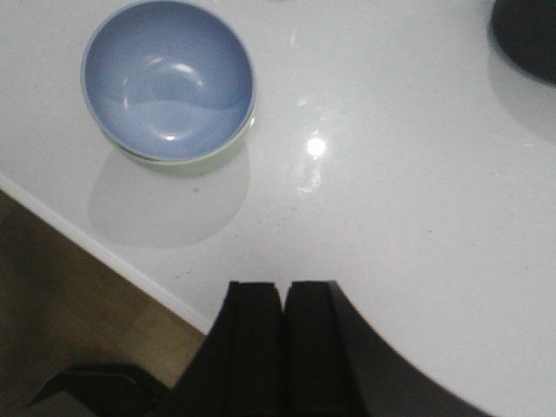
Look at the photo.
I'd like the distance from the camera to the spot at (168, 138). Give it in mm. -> From where the picture was taken, the spot at (168, 138) is about 391mm away.
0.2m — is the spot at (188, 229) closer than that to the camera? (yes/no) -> No.
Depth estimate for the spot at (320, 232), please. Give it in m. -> The spot at (320, 232) sits 0.370m from the camera.
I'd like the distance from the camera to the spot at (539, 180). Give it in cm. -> From the lens, the spot at (539, 180) is about 39.6cm away.
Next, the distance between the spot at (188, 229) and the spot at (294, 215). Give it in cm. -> The estimated distance from the spot at (294, 215) to the spot at (188, 229) is 9.3cm.
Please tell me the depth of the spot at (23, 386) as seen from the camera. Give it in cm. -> Seen from the camera, the spot at (23, 386) lies at a depth of 102.4cm.
